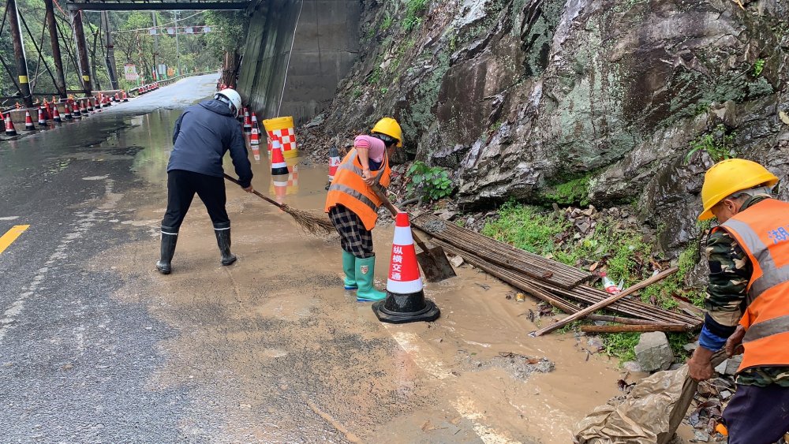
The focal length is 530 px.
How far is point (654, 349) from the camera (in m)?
3.309
